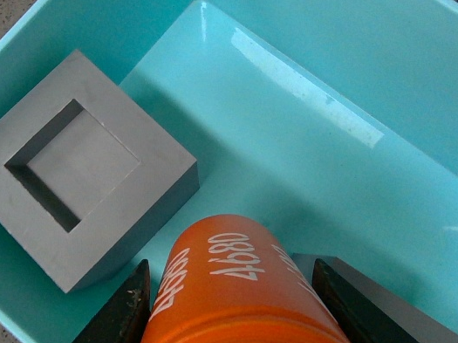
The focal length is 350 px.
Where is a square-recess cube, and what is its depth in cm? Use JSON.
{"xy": [78, 173], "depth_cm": 18.5}
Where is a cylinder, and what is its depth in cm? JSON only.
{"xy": [239, 325], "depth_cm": 5.7}
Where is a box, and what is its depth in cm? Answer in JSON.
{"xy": [317, 99], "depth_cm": 25.6}
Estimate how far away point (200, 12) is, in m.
0.271
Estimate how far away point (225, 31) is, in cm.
26.8
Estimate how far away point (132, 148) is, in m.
0.174
